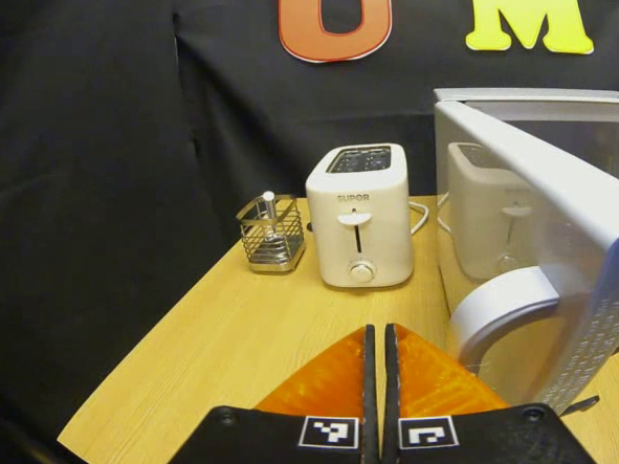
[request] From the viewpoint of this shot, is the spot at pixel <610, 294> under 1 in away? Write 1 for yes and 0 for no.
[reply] 0
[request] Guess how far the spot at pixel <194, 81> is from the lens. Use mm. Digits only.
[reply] 672
